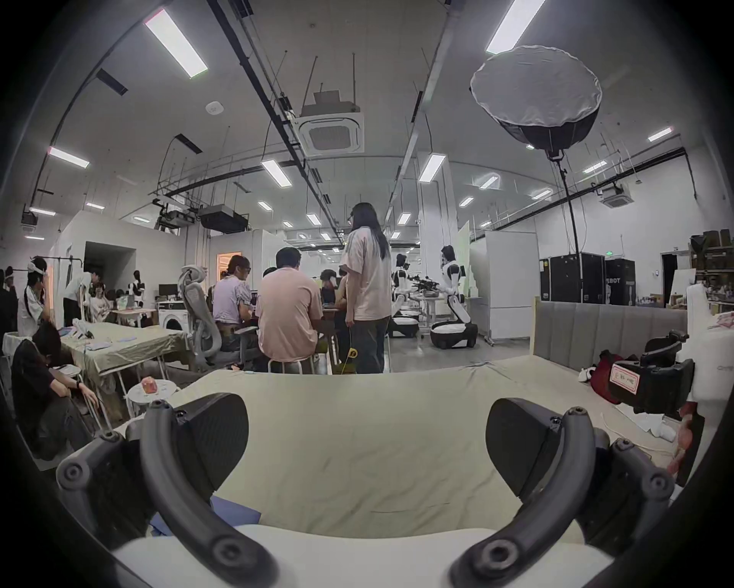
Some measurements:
point (227, 286) distance from viewpoint (metres):
1.59
point (194, 225) distance from viewpoint (metres):
5.29
point (365, 352) distance from viewpoint (metres):
1.46
point (498, 346) distance from viewpoint (metres):
2.85
